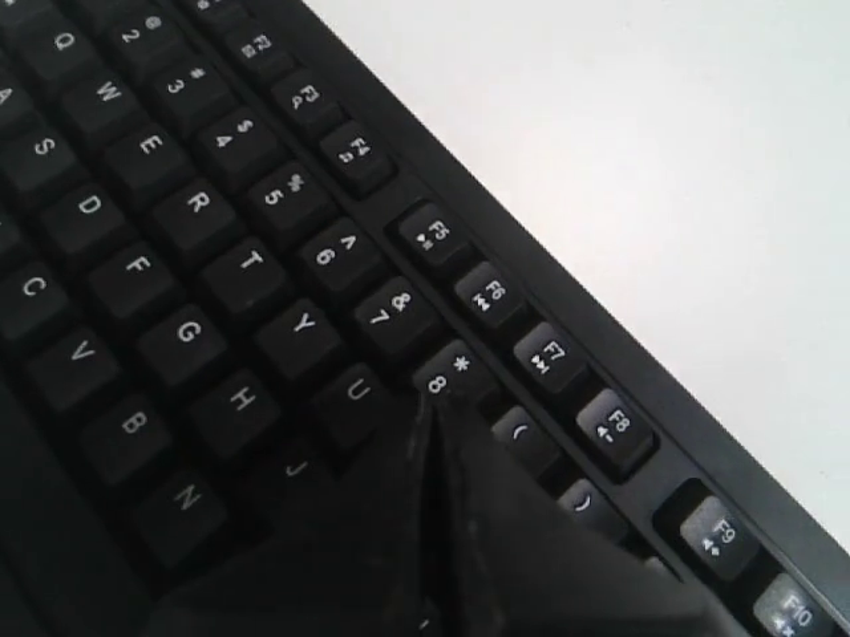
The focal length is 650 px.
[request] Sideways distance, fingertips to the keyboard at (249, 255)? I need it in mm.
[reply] left: 39mm
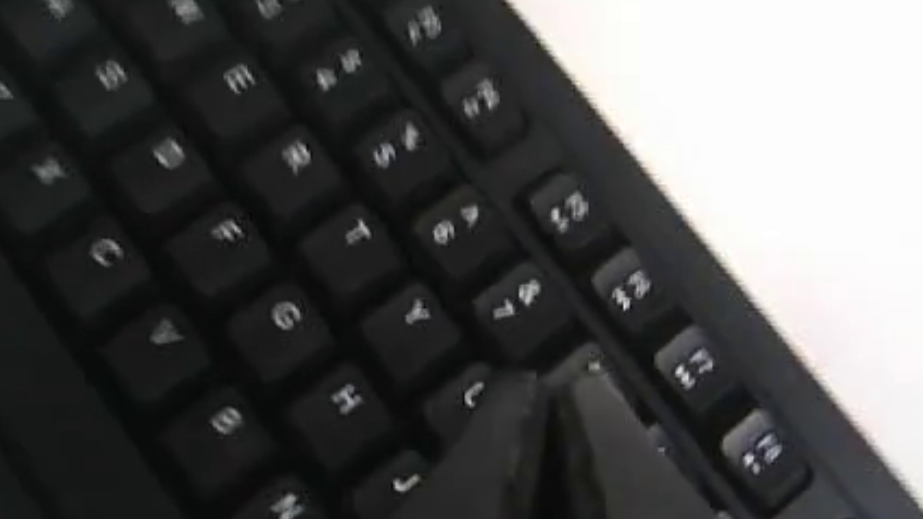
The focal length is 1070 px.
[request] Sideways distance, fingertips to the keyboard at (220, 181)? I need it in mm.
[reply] left: 60mm
